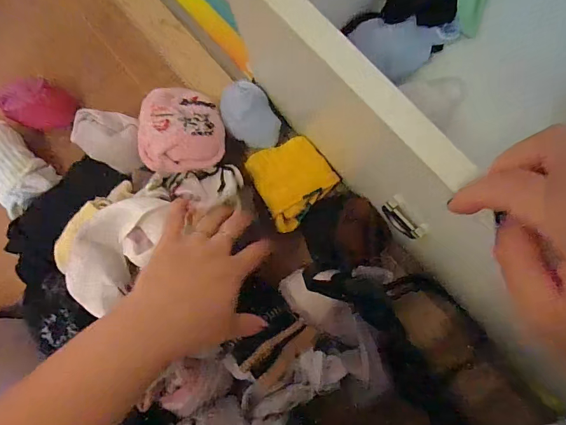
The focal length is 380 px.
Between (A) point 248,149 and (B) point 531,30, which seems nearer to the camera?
(A) point 248,149

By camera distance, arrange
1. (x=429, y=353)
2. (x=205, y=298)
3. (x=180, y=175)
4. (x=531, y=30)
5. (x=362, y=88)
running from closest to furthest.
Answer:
(x=362, y=88), (x=205, y=298), (x=429, y=353), (x=180, y=175), (x=531, y=30)

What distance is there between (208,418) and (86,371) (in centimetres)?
15.9

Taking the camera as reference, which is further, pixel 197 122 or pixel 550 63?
pixel 550 63

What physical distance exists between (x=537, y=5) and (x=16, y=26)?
0.61 m

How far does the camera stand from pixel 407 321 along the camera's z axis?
0.34 metres

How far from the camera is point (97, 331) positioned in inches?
9.27

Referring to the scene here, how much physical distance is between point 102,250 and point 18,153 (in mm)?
177

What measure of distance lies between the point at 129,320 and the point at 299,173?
8.17 inches

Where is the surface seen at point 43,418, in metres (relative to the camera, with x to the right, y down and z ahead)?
(-0.127, 0.109, 0.204)

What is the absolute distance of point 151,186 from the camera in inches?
13.75

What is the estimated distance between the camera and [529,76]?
471 millimetres

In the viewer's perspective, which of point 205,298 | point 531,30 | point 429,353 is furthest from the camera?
point 531,30

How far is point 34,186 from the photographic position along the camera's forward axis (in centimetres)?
39.8

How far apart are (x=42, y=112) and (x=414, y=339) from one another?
17.59 inches

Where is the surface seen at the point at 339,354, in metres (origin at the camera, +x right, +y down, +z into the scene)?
(0.051, 0.129, 0.351)

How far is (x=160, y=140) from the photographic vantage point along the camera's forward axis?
0.34 meters

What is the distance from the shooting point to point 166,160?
348 mm

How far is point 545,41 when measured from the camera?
0.46 meters

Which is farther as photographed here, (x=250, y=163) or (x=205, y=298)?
(x=250, y=163)

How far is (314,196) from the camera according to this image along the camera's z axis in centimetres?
37.8

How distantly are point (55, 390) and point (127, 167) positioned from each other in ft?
0.76

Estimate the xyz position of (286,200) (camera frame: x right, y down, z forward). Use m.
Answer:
(0.003, -0.012, 0.380)
